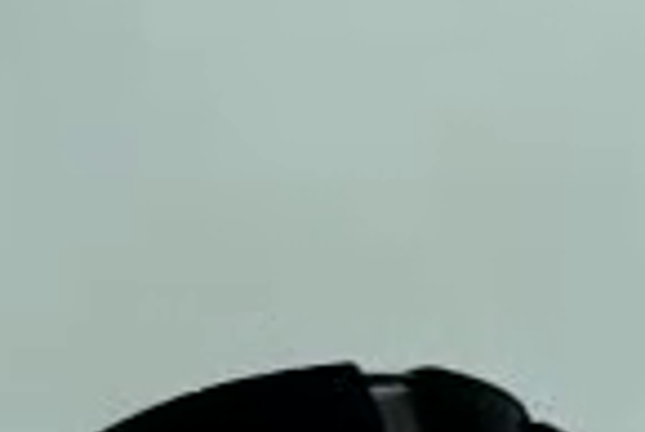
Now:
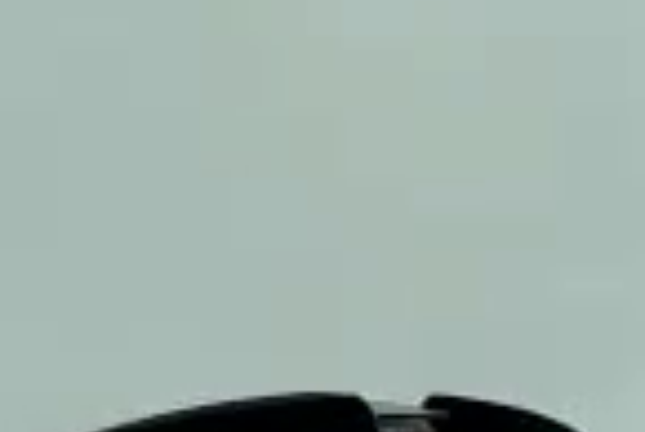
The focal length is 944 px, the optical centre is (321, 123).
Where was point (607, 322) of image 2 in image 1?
[566, 374]
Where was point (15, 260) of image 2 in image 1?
[32, 345]
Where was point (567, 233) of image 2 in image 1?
[525, 300]
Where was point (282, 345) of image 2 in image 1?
hidden
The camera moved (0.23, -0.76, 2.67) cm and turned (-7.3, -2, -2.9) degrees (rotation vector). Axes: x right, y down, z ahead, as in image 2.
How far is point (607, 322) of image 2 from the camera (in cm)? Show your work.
Same point in image 1: (566, 374)
Lens distortion: too large to triangulate
Estimated depth ~ 20.1 cm
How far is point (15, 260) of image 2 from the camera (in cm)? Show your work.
Same point in image 1: (32, 345)
Lens distortion: too large to triangulate
Estimated depth ~ 19.7 cm
